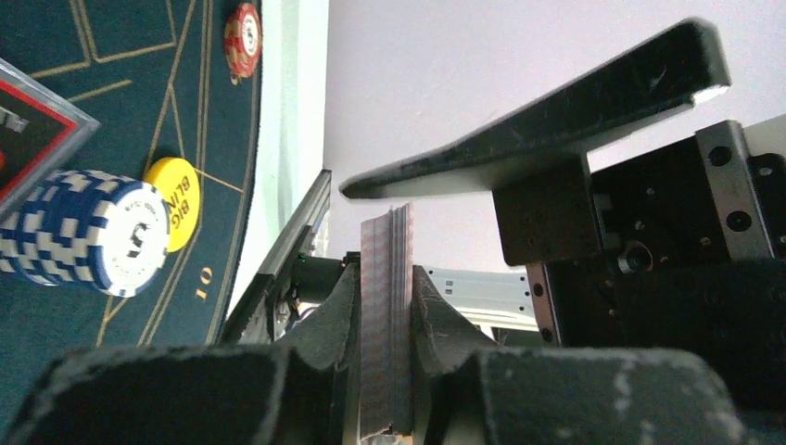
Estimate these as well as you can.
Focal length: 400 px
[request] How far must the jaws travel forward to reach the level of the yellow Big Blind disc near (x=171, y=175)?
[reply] 2.6 inches
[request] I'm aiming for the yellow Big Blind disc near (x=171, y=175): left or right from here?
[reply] left
